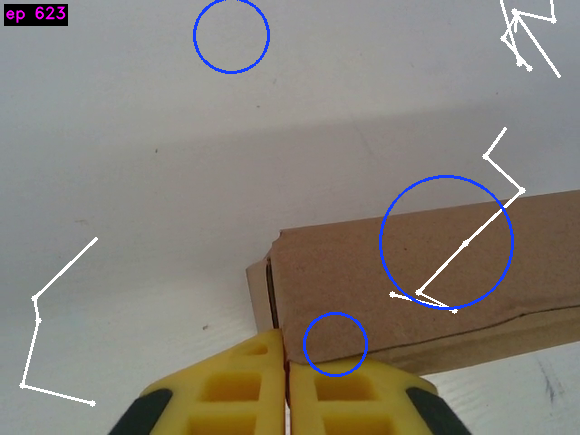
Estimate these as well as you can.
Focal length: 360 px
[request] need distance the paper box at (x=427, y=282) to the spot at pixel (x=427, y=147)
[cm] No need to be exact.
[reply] Around 15 centimetres.
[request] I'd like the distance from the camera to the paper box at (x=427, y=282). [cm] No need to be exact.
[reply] It's roughly 9 centimetres from the lens.
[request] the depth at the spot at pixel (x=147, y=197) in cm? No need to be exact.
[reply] About 19 centimetres from the camera.
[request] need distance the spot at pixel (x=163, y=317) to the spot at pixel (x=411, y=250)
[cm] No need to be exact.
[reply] Roughly 14 centimetres.
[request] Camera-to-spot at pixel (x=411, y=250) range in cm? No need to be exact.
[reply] I'd say 10 centimetres.
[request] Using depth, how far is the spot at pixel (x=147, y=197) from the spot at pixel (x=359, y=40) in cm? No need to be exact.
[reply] About 16 centimetres apart.
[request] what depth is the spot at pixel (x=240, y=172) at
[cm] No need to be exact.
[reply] About 20 centimetres from the camera.
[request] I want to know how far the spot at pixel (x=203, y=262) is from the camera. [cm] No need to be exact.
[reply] 19 centimetres or so.
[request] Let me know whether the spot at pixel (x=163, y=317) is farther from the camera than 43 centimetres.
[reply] no
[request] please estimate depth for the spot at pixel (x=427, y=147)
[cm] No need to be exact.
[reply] Roughly 22 centimetres from the viewpoint.
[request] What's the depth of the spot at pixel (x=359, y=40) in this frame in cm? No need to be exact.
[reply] 22 centimetres, roughly.
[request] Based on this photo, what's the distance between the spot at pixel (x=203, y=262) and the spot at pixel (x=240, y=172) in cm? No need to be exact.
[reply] 5 centimetres or so.
